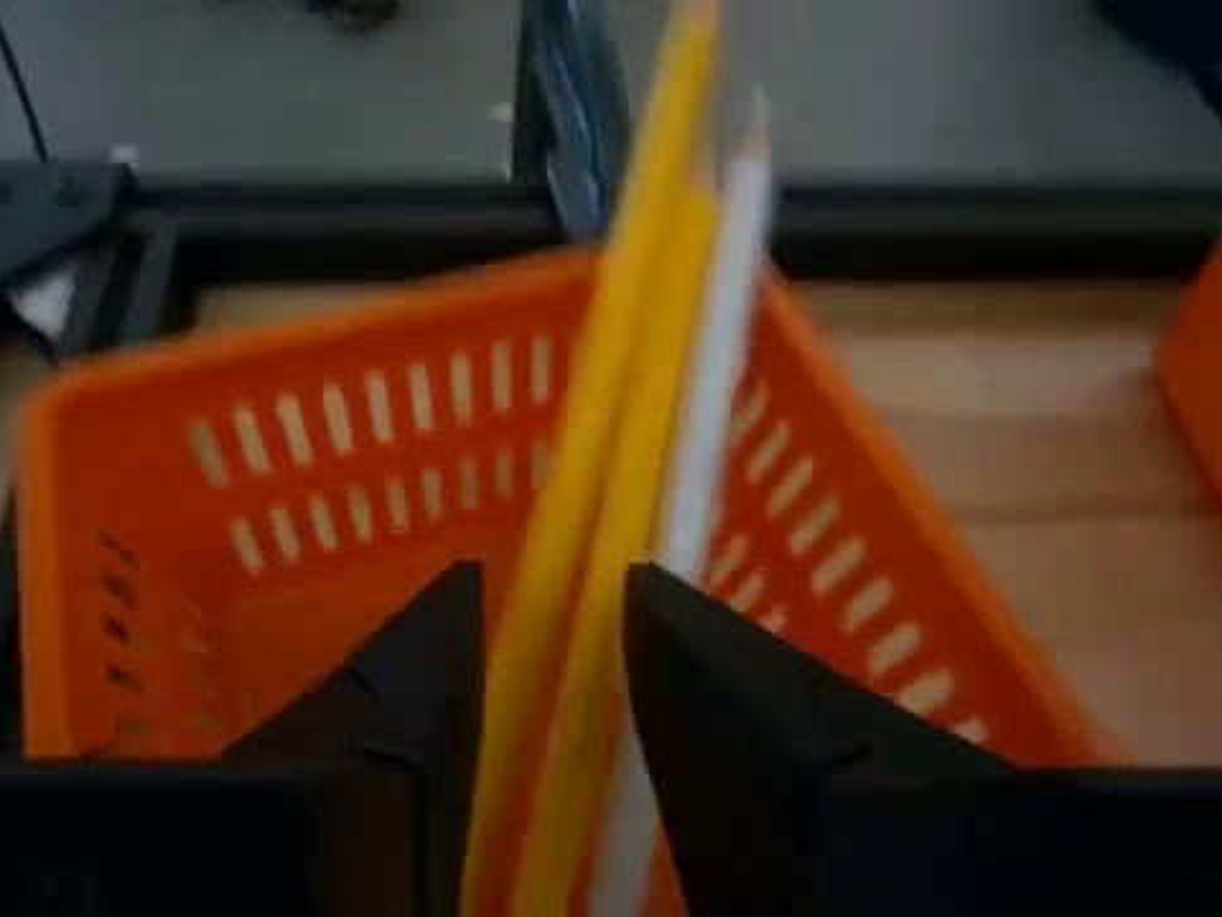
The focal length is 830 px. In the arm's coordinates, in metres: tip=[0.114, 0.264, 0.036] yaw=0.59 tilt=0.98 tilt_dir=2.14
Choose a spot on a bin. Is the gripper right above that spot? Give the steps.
Bin: pixel (286, 513)
Spot straight below the gripper: (560, 641)
Gap right in the image ~ -0.045 m
Gap up in the image ~ 0.028 m
Image right, in the arm's axes = (cos(yaw), sin(yaw)) = (cos(0.59), sin(0.59)) = (0.831, 0.556)
Image up, in the arm's axes = (-sin(yaw), cos(yaw)) = (-0.556, 0.831)
Move = gap right * image right + gap up * image up = -0.045 * (0.831, 0.556) + 0.028 * (-0.556, 0.831) = (-0.053, -0.002) m
Target = tip + move = (0.114, 0.264) + (-0.053, -0.002) = (0.061, 0.262) m
Length of the move = sqrt((-0.053)**2 + (-0.002)**2) = 0.053 m
Lined up (within 0.02 m)? 0.053 >= 0.02, so no
